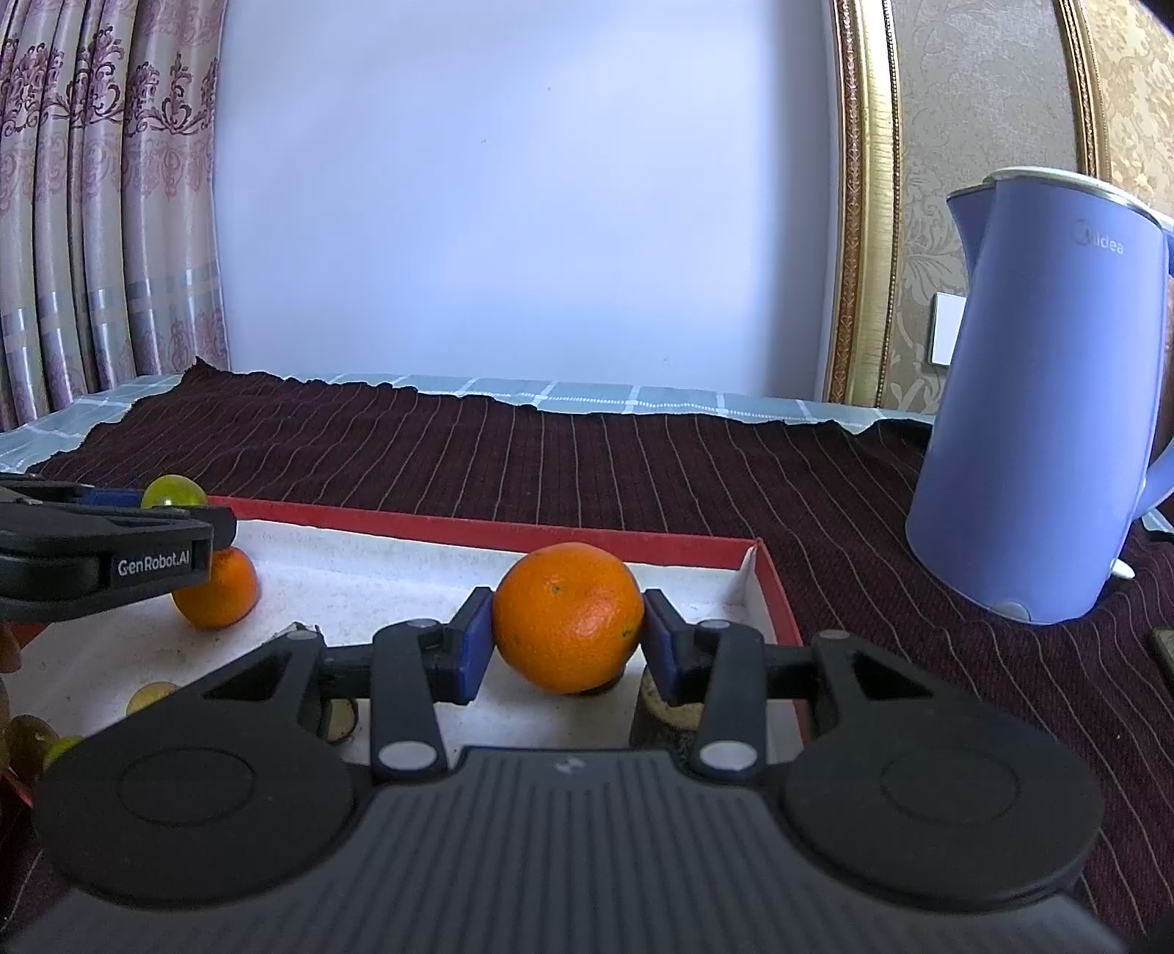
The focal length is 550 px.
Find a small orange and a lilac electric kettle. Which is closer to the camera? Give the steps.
Small orange: at (569, 607), depth ≈ 12.1 cm
Lilac electric kettle: at (1033, 485), depth ≈ 19.6 cm
Comparison: 12.1 < 19.6
Answer: small orange
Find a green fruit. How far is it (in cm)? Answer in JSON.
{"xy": [165, 492], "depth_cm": 18.0}
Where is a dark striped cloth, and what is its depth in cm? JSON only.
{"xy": [825, 494], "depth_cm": 34.4}
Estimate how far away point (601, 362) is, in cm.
82.8
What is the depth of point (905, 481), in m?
0.361
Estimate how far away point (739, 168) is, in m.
0.650
